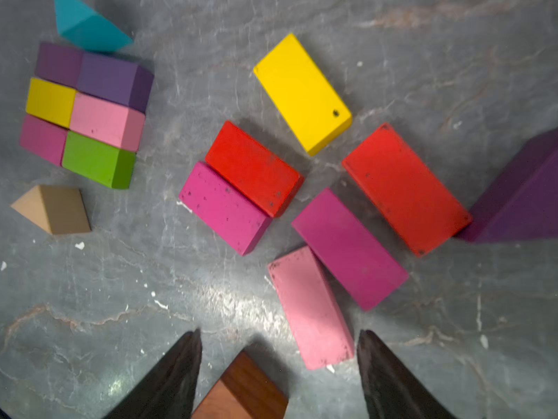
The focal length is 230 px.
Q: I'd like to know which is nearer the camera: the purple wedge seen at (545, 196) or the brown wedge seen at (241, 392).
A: the purple wedge
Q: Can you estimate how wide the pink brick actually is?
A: about 1.2 inches
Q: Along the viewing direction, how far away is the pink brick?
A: about 5.3 inches
